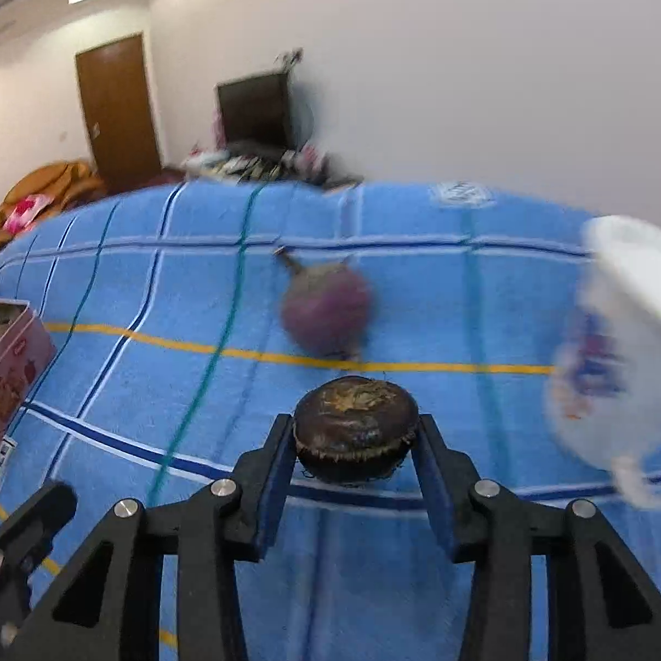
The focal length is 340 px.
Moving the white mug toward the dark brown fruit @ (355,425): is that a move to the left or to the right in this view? Left
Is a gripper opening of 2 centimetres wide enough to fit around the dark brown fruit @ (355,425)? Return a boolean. False
